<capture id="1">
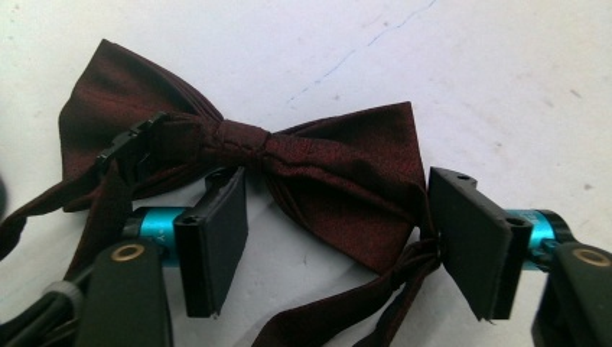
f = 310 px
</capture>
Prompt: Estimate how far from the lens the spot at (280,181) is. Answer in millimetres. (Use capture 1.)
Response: 95 millimetres.

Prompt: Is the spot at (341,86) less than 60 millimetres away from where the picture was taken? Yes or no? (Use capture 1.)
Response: No.

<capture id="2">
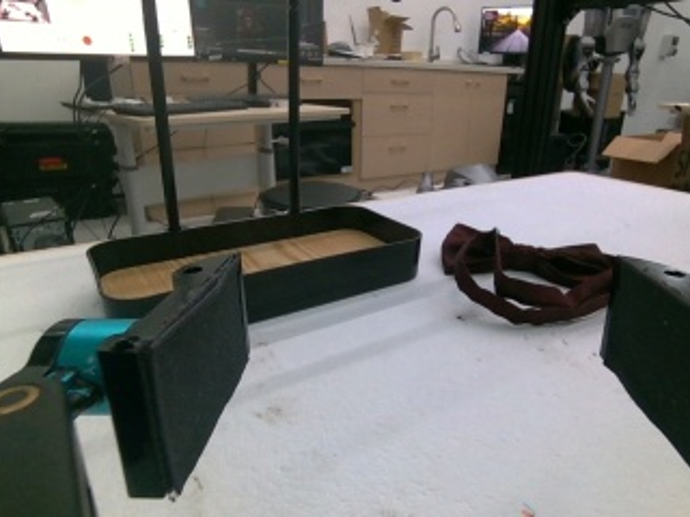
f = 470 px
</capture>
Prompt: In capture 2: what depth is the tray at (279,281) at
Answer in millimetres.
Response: 267 millimetres.

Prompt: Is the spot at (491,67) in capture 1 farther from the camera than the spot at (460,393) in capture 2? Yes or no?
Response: No.

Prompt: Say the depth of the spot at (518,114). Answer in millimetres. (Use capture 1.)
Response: 132 millimetres.

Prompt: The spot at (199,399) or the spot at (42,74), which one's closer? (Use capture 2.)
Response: The spot at (199,399).

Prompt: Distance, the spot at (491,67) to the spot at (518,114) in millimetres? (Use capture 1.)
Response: 26 millimetres.

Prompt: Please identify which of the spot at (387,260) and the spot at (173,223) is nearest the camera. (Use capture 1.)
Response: The spot at (173,223).

